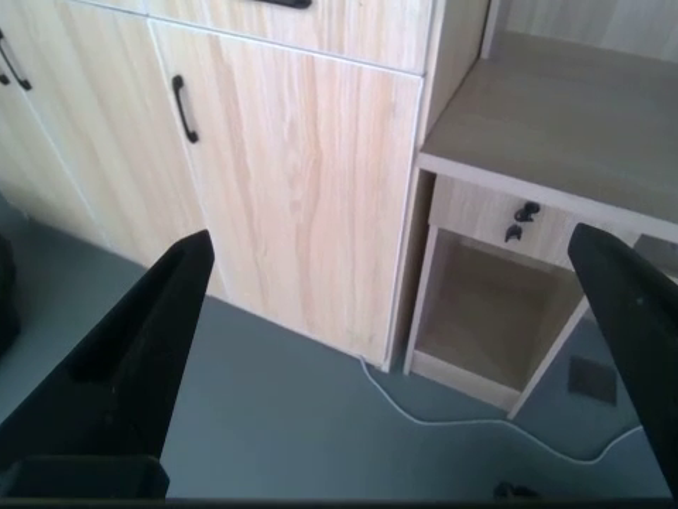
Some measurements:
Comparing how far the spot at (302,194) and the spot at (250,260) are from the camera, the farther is the spot at (250,260).
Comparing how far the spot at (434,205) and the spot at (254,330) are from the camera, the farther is the spot at (254,330).
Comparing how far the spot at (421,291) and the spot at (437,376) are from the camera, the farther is the spot at (437,376).
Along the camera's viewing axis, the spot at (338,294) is ninety centimetres out.
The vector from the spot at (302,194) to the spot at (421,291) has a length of twenty-eight centimetres.
